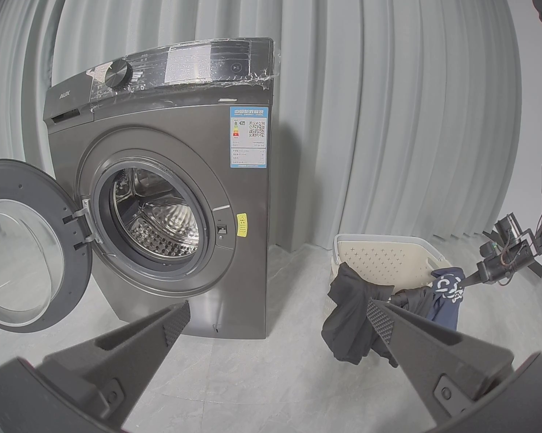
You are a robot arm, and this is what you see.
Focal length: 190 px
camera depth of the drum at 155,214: 28 inches.
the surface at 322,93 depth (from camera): 31 inches.
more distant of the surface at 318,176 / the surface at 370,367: The surface at 318,176.
